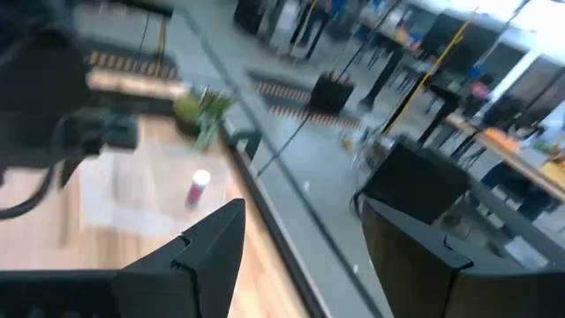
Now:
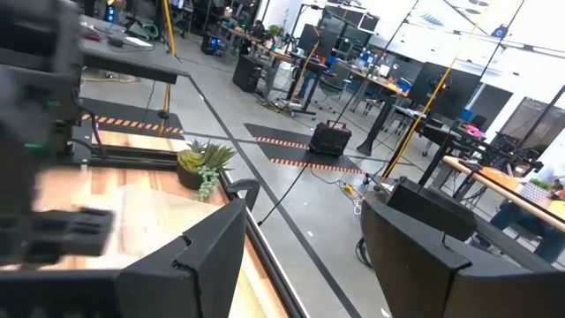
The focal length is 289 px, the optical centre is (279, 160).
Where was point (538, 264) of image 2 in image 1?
[521, 224]
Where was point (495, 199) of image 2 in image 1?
[491, 160]
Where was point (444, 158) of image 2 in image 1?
[447, 118]
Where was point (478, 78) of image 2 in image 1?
[495, 34]
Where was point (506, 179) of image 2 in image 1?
[508, 142]
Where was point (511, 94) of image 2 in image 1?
[525, 52]
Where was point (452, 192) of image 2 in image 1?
[450, 151]
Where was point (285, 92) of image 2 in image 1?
[288, 37]
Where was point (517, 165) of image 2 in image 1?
[521, 127]
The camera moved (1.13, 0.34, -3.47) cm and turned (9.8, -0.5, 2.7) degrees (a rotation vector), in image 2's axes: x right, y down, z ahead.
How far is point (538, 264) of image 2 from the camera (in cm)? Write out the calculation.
Same point in image 1: (521, 224)
Lens distortion: small
Without the rotation = (521, 224) rotated by (-9.8, 0.5, -2.7) degrees = (542, 267)
Disparity in x = 542 - 538 = 4 px, too small to triangulate
Estimated depth ≈ 199.3 cm
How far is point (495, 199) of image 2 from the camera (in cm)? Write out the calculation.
Same point in image 1: (491, 160)
Lens distortion: small
Without the rotation = (491, 160) rotated by (-9.8, 0.5, -2.7) degrees = (498, 200)
Disparity in x = 498 - 495 = 3 px, too small to triangulate
Estimated depth ≈ 363.0 cm
